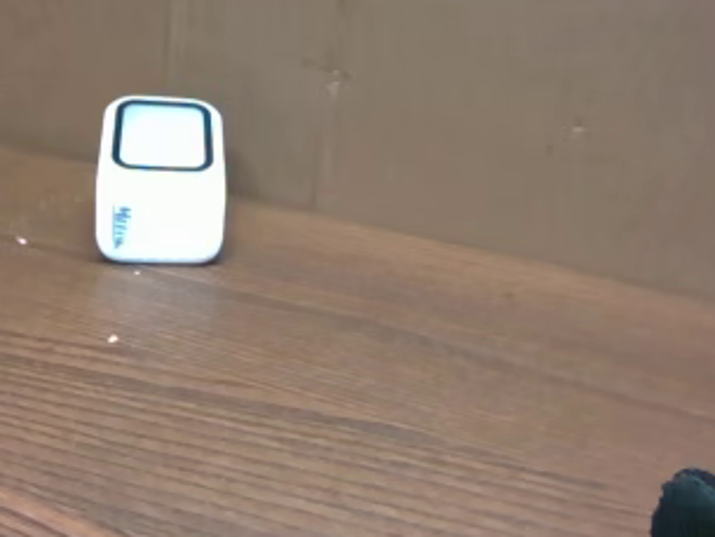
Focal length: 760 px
> What is the true 3D distance from the surface at (542,402) to the surface at (645,116)?
A) 24.0 centimeters
B) 15.6 centimeters
A
> Which is farther out, the surface at (552,22) or the surface at (66,404)?
A) the surface at (552,22)
B) the surface at (66,404)
A
> What's the distance to the surface at (322,97) from the camera position?
A) 31.9 centimeters
B) 61.7 centimeters
C) 119.7 centimeters
D) 232.0 centimeters
B
> does the surface at (116,427) sit closer to the lens than the surface at (109,165) does
A) No
B) Yes
B
> How far does the surface at (542,402) lie from the point of view of this shot?
A) 28.9 centimeters
B) 72.2 centimeters
C) 18.3 centimeters
D) 45.7 centimeters
D
> Guess how far the surface at (645,116) is from the lens.
A) 56.5 centimeters
B) 28.5 centimeters
A
> The surface at (66,404) is how far from the surface at (109,165)?
A) 8.9 centimeters
B) 19.1 centimeters
B
